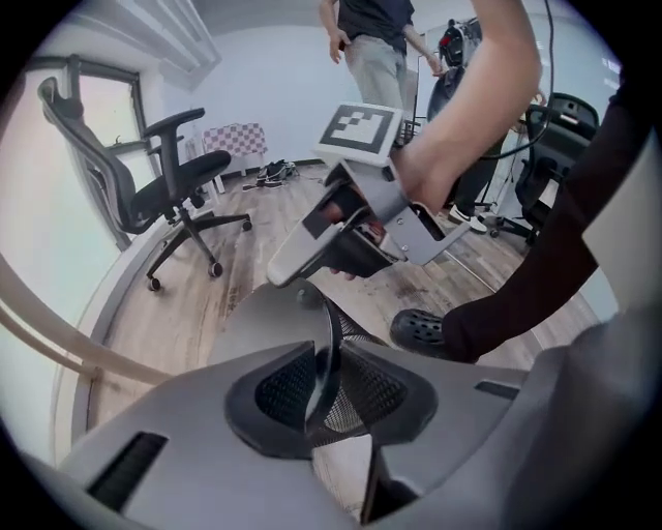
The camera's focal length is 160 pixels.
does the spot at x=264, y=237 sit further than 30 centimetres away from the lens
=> Yes.
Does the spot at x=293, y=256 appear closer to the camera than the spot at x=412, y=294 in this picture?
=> Yes.
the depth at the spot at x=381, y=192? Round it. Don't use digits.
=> Eleven centimetres.
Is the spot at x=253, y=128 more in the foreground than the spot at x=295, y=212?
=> No.
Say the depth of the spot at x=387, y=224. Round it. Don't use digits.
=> Thirteen centimetres.
